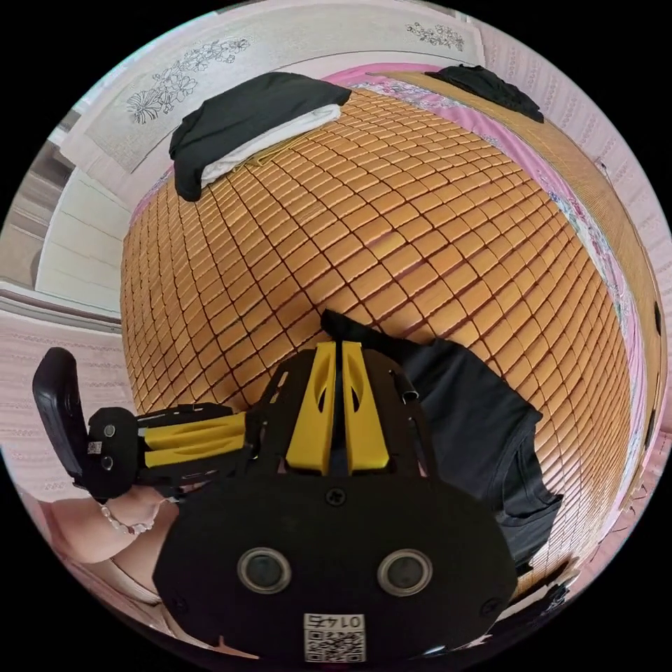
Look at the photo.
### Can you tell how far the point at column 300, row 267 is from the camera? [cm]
20.6

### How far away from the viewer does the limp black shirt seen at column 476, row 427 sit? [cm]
15.4

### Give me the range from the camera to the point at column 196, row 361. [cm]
21.9

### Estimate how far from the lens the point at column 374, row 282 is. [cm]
18.9

